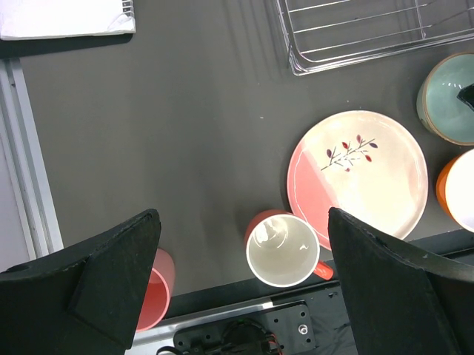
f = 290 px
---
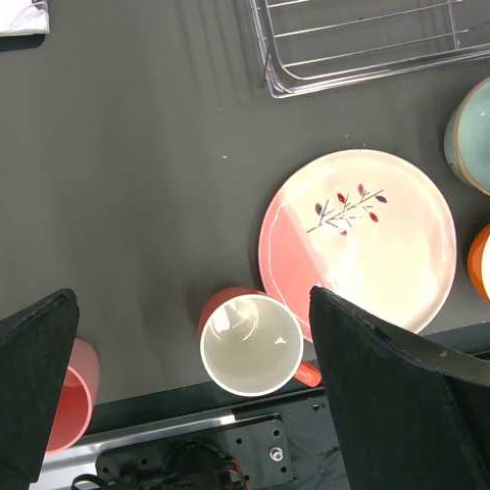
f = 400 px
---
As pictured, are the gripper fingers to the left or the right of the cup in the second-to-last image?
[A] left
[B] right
[B] right
